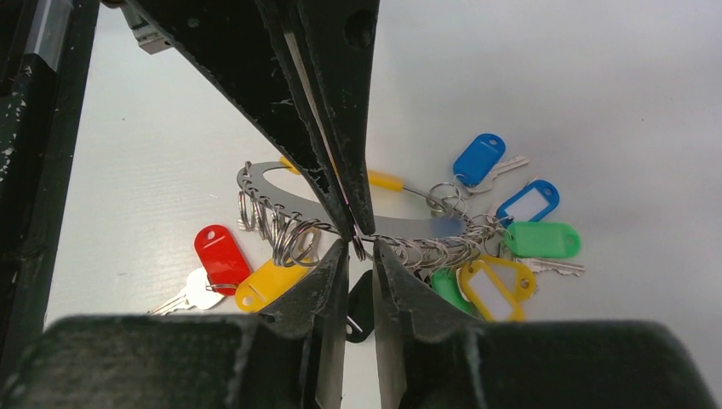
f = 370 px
fingertips—the blue tag located at column 474, row 164 distance in centimeters? Roughly is fine. Format: JSON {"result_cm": 13}
Does the yellow key located at column 484, row 290 lie on the left-hand or right-hand side of the gripper? Format: JSON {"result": "right"}
would 10 cm of forward travel leave the gripper short of the green tag located at column 535, row 239
Format: JSON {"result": false}
Forward gap along the approach axis between gripper tips and the red-tagged key located at column 221, row 257 in centimeters? Roughly is fine. Format: JSON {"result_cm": 3}
